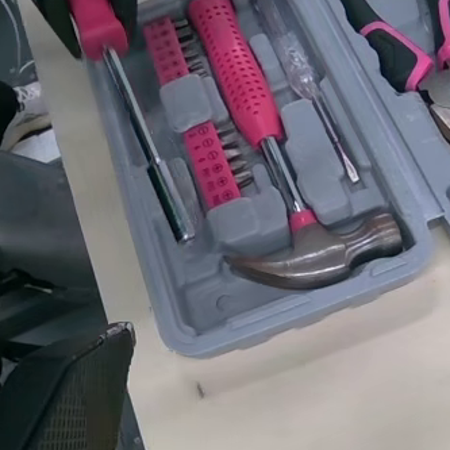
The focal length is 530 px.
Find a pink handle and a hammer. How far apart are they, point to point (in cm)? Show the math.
Pink handle: pixel (102, 31), depth ≈ 21.4 cm
Hammer: pixel (323, 257), depth ≈ 22.4 cm
Difference in the image plane ≈ 12.9 cm
Depth difference = 22.4 - 21.4 = 1.0 cm
Distance = sqrt(difference in the image plane^2 + depth difference^2) = sqrt(12.9^2 + 1.0^2) = 12.9 cm
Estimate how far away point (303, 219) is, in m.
0.233
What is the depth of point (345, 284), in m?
0.217
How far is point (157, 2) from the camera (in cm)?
28.8
